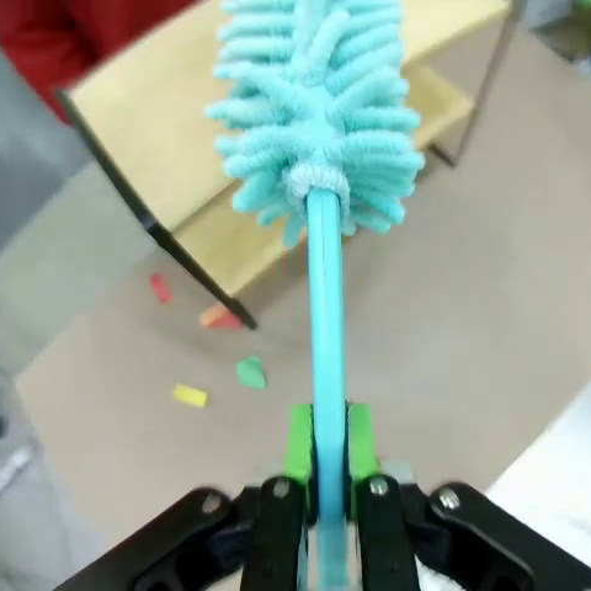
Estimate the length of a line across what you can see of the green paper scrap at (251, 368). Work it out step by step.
Real span ~ 4.3 cm
Endpoints: (251, 356), (251, 387)
Span in pixels = 387 - 356 = 31 px
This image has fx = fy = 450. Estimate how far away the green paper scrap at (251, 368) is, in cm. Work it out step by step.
Depth = focal length * real span / span in pixels = 450 * 4.3 / 31 = 62.4 cm
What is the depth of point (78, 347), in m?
0.638
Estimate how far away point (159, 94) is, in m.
0.329
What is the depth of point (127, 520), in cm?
57.0
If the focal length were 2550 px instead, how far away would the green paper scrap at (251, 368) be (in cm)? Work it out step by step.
Depth = focal length * real span / span in pixels = 2550 * 4.3 / 31 = 353.7 cm
